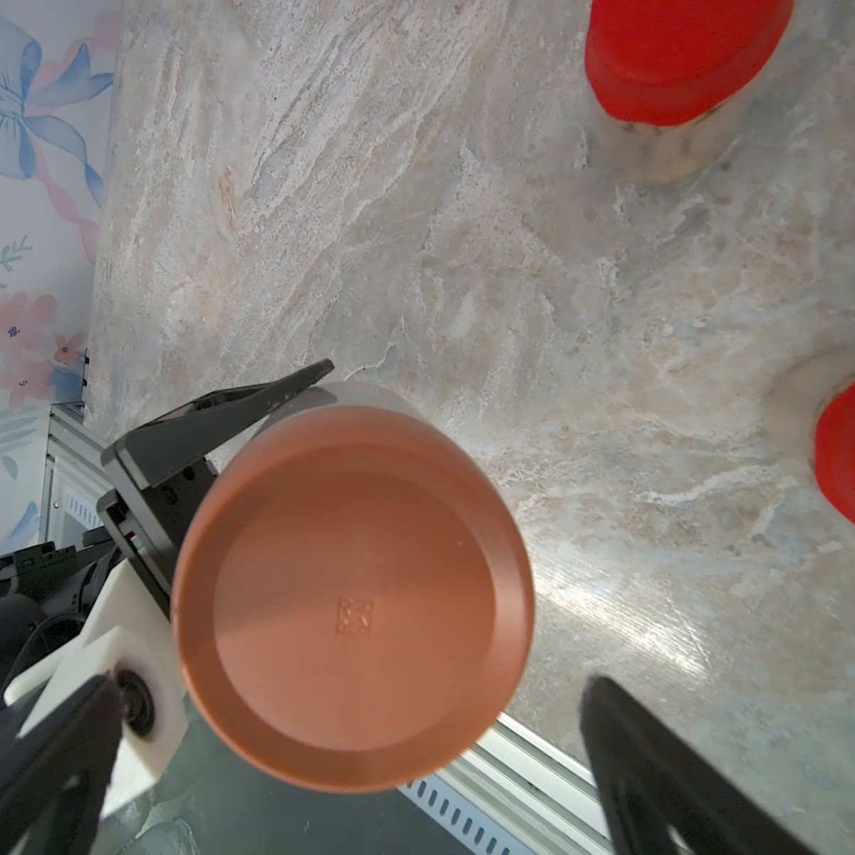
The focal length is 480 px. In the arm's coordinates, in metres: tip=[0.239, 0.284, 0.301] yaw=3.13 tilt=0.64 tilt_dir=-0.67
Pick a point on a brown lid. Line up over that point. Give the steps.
Brown lid: at (353, 600)
Spot straight below the gripper: (380, 678)
Error right in the picture ~ -0.005 m
Error up in the picture ~ 0.016 m
Picture right, in the arm's axes = (cos(yaw), sin(yaw)) = (cos(3.13), sin(3.13)) = (-1.000, 0.012)
Picture up, in the arm's axes = (-sin(yaw), cos(yaw)) = (-0.012, -1.000)
Move = error right * picture right + error up * picture up = -0.005 * (-1.000, 0.012) + 0.016 * (-0.012, -1.000) = (0.005, -0.016) m
New position = tip + move = (0.239, 0.284) + (0.005, -0.016) = (0.244, 0.268) m
Length of the move = sqrt(0.005**2 + (-0.016)**2) = 0.017 m
Lined up before moving (within 0.02 m)? 0.017 < 0.02, so yes
